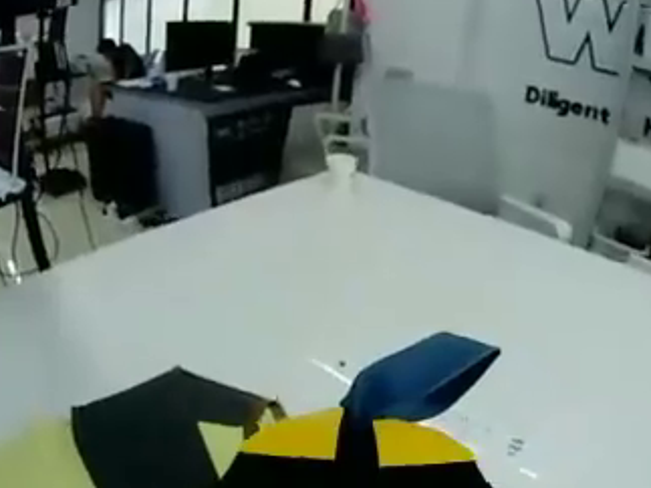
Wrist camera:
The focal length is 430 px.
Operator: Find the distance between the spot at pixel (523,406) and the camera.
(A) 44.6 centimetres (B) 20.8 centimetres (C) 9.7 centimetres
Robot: A
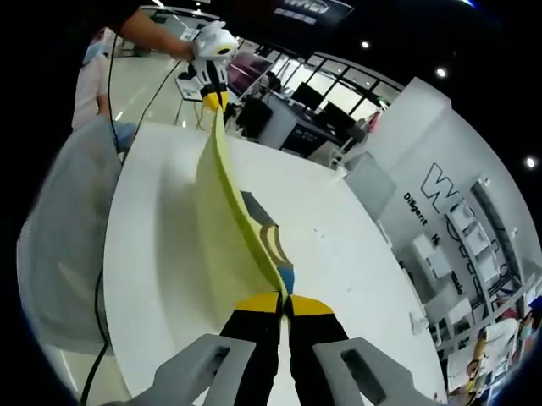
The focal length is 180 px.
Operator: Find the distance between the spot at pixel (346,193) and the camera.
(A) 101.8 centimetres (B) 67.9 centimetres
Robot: A
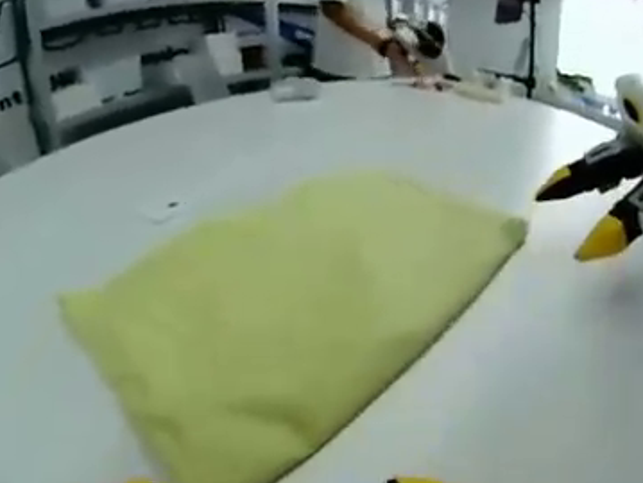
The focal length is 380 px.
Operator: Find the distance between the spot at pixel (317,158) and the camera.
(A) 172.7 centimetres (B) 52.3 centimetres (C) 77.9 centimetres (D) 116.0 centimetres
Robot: B
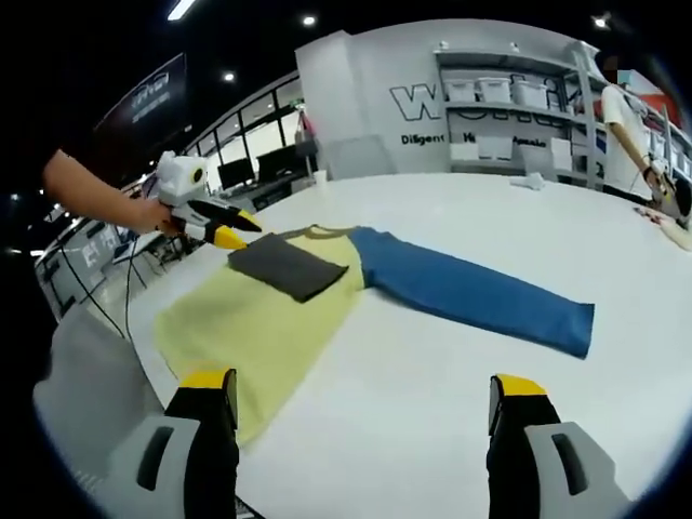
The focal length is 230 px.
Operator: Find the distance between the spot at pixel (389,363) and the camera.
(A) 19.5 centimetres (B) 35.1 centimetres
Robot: A
